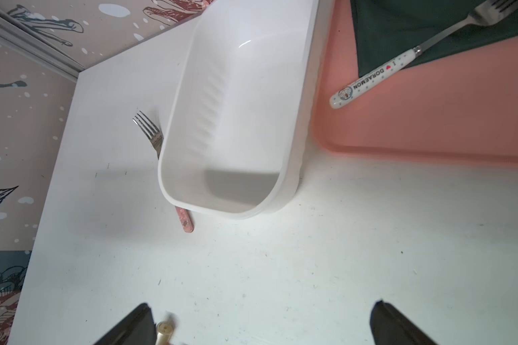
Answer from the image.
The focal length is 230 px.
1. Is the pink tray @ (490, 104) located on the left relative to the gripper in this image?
no
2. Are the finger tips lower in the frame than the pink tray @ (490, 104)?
yes
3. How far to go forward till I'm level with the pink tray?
13.1 cm
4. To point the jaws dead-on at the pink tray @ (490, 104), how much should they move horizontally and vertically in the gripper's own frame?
18.4 cm right; 6.1 cm up
